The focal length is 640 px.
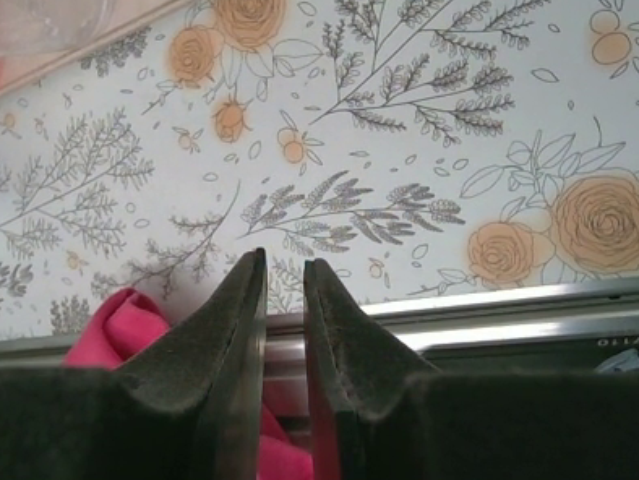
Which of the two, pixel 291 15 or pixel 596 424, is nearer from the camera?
pixel 596 424

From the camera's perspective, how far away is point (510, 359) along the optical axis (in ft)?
0.885

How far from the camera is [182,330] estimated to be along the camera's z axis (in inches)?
3.90

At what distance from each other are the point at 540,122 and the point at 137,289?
235 mm

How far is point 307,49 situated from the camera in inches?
11.17

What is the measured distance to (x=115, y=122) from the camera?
0.344 m

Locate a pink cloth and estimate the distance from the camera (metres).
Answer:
[119, 331], 0.320 metres

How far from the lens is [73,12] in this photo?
30.3 cm

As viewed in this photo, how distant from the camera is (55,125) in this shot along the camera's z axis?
365mm

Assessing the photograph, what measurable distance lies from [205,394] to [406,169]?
21.6 cm

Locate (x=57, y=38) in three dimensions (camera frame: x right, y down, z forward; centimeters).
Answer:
(-13.2, -10.1, 30.7)

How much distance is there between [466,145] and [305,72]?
0.080m

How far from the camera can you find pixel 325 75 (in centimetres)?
28.3

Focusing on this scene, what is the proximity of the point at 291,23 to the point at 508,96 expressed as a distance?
0.103 metres

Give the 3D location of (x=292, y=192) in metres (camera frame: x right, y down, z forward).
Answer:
(-0.013, -0.023, 0.304)

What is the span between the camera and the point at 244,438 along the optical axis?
99 millimetres

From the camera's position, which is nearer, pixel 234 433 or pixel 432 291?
pixel 234 433

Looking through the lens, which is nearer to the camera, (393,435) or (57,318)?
(393,435)
